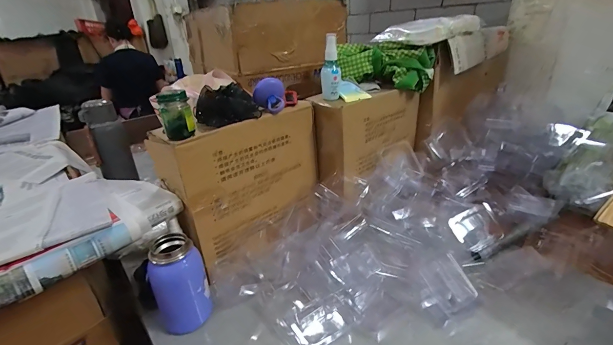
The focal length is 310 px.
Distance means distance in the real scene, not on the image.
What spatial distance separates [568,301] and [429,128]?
435mm

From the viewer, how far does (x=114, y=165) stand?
1.000 meters

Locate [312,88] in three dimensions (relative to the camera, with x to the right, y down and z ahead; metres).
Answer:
(0.017, -0.231, 0.868)

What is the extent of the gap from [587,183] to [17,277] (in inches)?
38.79

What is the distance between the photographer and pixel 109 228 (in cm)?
44.2

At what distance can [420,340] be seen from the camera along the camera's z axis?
1.454 feet

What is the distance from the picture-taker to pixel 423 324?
0.462 metres

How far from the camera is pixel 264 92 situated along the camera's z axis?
0.568 m

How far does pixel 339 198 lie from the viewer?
2.101 feet

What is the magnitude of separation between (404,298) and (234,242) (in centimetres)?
30.7

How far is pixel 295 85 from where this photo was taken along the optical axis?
835 millimetres

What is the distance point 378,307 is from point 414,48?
530 millimetres

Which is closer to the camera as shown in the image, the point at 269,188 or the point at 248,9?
the point at 269,188

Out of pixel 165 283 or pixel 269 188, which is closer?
pixel 165 283

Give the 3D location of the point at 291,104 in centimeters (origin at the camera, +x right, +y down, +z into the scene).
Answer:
(-2.9, -12.9, 59.8)

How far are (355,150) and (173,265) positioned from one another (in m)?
0.395

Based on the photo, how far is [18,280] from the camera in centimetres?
37.0

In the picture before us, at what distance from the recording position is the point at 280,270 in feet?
1.790

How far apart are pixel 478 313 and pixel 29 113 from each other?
1.781m

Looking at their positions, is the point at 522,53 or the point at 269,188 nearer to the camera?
the point at 269,188

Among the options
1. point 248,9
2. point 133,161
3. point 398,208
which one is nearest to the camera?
point 398,208

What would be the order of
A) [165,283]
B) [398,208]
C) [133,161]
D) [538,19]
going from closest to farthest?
[165,283]
[398,208]
[538,19]
[133,161]

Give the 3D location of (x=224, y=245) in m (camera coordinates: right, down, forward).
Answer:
(-0.147, 0.131, 0.568)
